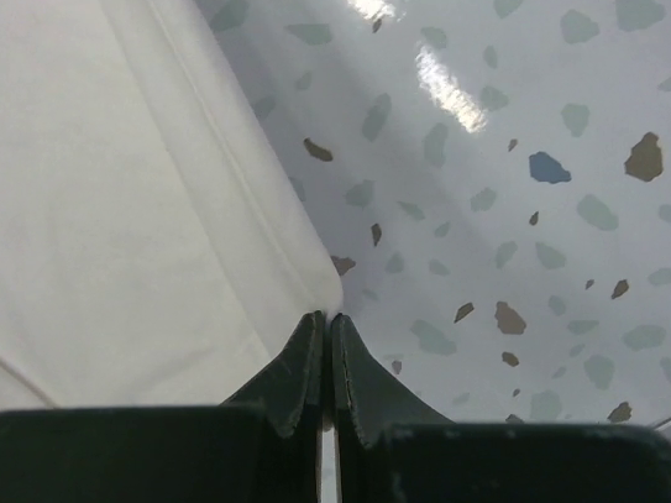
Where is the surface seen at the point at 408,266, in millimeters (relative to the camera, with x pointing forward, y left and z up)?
(226, -34, -7)

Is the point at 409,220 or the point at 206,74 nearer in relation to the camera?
the point at 206,74

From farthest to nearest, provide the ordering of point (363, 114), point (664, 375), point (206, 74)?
point (664, 375)
point (363, 114)
point (206, 74)

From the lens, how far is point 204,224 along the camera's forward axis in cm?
22.5

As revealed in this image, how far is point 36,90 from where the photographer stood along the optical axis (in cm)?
20.9

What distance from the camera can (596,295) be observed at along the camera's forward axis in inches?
8.81

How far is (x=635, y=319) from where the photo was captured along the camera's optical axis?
0.744 ft

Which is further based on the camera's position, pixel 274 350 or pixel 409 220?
pixel 274 350

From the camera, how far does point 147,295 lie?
0.242 meters

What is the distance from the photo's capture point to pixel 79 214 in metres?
0.229

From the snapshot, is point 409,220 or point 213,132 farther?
point 409,220

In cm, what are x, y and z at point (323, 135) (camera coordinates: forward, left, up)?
(20.7, 0.5, 4.9)

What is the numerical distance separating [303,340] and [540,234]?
0.466 feet

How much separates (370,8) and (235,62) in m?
0.057

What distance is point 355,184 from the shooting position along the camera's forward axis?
21.3 centimetres

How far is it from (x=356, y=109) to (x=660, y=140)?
0.124 m

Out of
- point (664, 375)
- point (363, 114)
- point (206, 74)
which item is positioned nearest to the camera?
point (206, 74)

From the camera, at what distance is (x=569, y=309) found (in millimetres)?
228

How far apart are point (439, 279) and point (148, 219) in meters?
0.139

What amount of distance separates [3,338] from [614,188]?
31.3cm

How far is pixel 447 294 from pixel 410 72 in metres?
0.100

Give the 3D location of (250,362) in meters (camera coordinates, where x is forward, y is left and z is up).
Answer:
(0.253, 0.045, -0.058)

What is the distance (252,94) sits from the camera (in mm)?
203
